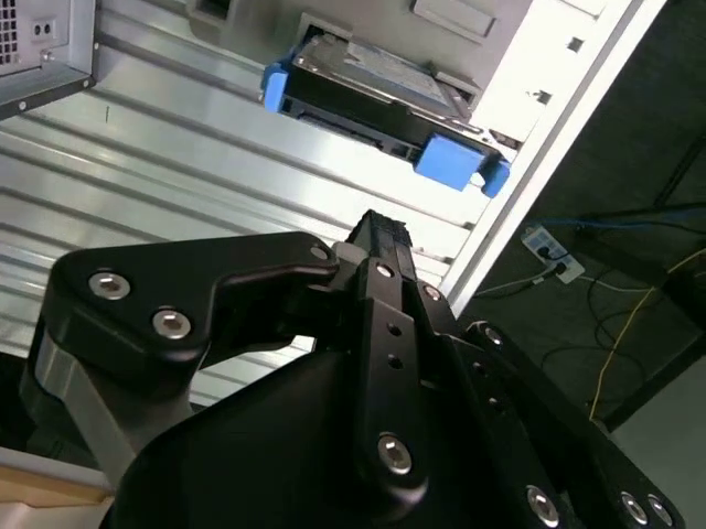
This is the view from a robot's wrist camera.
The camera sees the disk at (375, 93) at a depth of 19.0 centimetres.
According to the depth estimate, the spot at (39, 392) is 8.1 centimetres from the camera.
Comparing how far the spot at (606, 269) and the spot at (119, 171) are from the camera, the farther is the spot at (606, 269).
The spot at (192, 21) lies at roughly 30.6 centimetres from the camera.
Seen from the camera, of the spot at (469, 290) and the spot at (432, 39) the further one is the spot at (469, 290).
